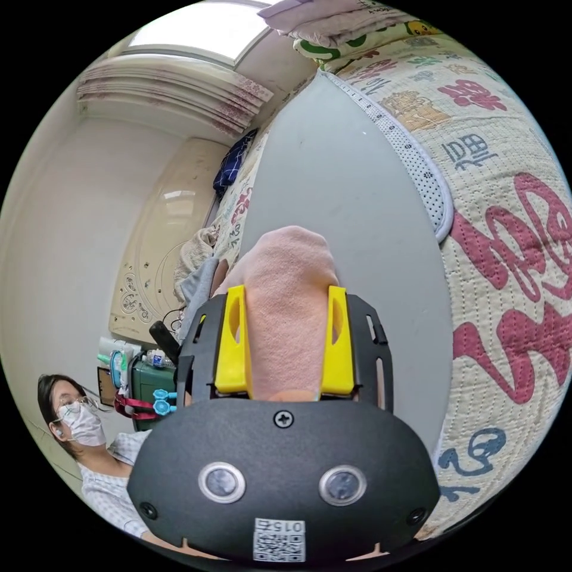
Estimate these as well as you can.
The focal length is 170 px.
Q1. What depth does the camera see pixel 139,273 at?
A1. about 49.4 inches

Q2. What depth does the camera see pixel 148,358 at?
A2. about 41.0 inches

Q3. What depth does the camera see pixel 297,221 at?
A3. about 13.5 inches

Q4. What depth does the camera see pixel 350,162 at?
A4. about 10.6 inches

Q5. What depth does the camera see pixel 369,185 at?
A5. about 8.8 inches

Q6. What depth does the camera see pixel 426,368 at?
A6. about 4.5 inches

